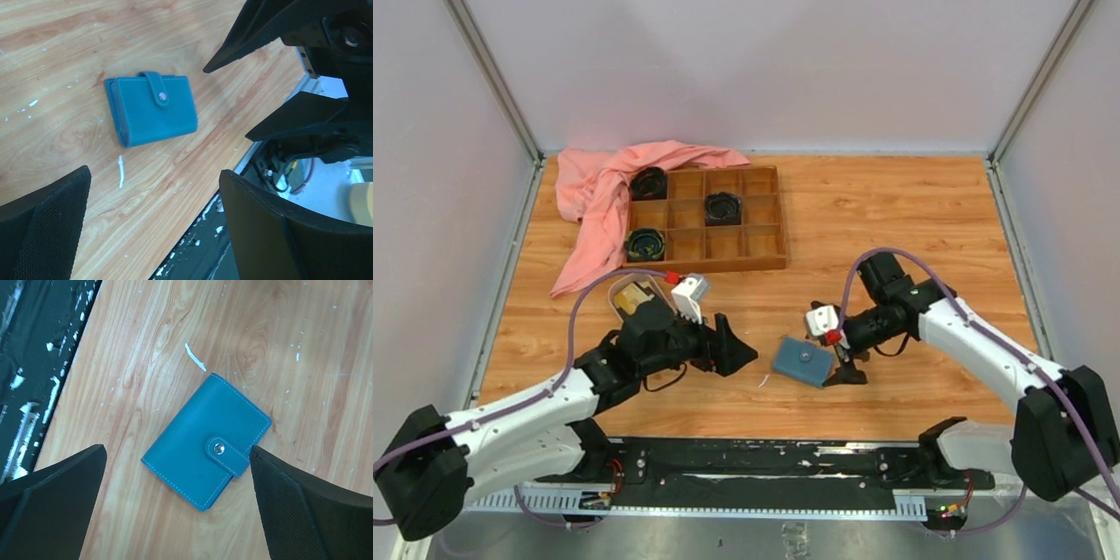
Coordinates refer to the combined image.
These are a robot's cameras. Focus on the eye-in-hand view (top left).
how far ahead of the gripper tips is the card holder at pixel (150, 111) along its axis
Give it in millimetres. Around 120mm.
